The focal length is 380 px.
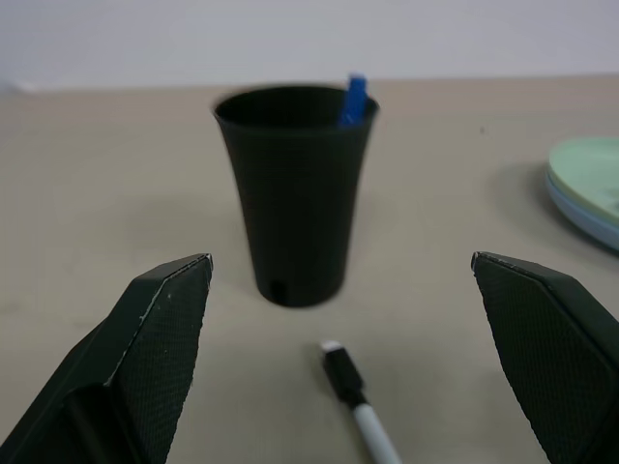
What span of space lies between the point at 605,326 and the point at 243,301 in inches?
8.04

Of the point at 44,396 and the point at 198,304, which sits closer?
the point at 44,396

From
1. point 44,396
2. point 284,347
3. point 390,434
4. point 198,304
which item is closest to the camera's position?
point 44,396

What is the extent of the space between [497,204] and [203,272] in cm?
30.8

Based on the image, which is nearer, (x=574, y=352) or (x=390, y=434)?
(x=574, y=352)

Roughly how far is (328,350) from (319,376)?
0.045 ft

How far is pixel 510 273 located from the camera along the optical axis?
0.084m

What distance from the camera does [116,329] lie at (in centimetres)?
6.3

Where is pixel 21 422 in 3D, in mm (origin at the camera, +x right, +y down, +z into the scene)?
(-41, 27, 54)

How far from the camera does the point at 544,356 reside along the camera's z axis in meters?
0.072

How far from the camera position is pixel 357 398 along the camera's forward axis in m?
0.179

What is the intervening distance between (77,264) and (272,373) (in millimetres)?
169

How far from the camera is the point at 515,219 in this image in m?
0.315

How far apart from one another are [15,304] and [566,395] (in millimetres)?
285

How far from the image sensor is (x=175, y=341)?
76mm

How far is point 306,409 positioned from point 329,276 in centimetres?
7.7

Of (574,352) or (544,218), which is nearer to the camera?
(574,352)

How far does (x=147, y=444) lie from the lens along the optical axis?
64mm

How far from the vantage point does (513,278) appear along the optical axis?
0.273ft

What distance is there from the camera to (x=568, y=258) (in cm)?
27.2

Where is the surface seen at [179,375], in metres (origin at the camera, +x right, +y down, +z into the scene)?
(-0.027, 0.029, 0.078)

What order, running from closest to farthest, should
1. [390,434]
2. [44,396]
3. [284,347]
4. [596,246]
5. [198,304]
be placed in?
[44,396], [198,304], [390,434], [284,347], [596,246]

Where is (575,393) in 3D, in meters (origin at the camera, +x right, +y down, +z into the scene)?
(0.045, 0.027, 0.064)
